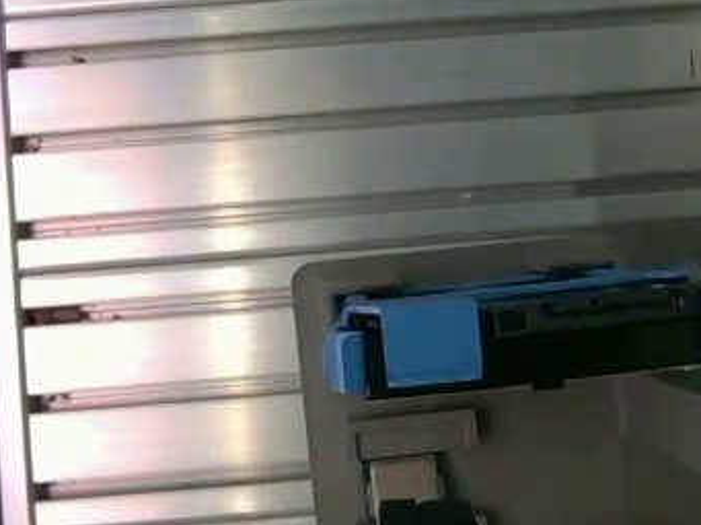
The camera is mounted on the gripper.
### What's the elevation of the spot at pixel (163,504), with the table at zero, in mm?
Its height is 0 mm.

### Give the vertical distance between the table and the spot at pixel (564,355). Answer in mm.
Its height is 157 mm.

